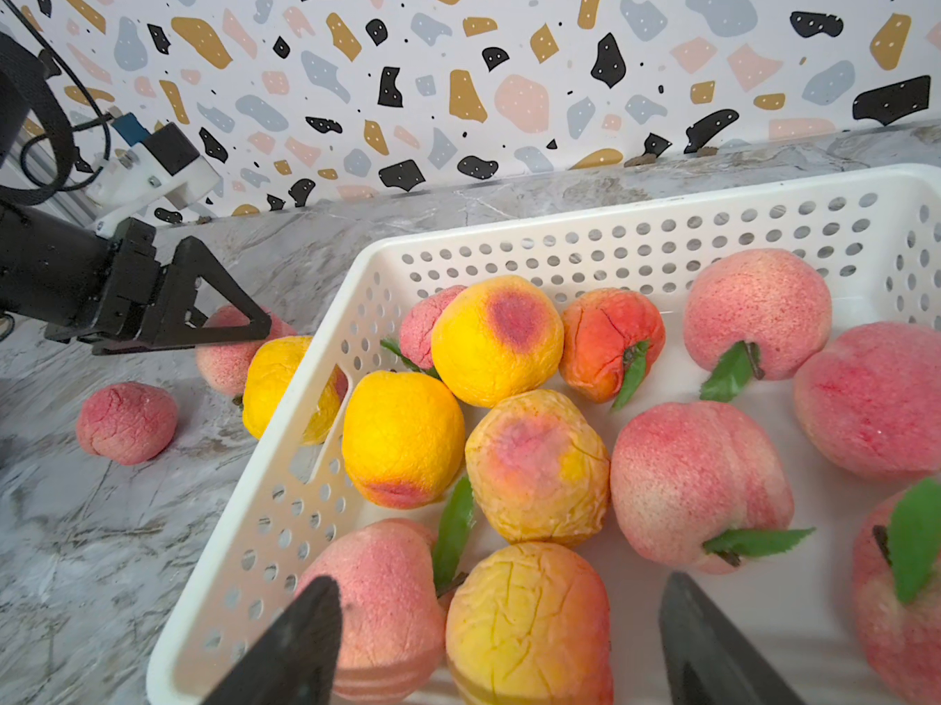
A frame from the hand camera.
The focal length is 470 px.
- What camera-frame translation would place the pink-red peach at 699,481 exactly where the white basket at 912,252 is (left/right, up/down, forward/back)? (Unit: cm)
- right by 14.4cm, up by 9.3cm, forward by 7.1cm
- The pink-red peach is fixed in place; which horizontal direction should the green leaf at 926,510 be shifted to reach it?
- left
- In the photo, compared with the green leaf, is the white basket at 912,252 down or up?
- up
- Would getting the white basket at 912,252 to the green leaf involve moving it closer to the camera or farther from the camera?
- closer
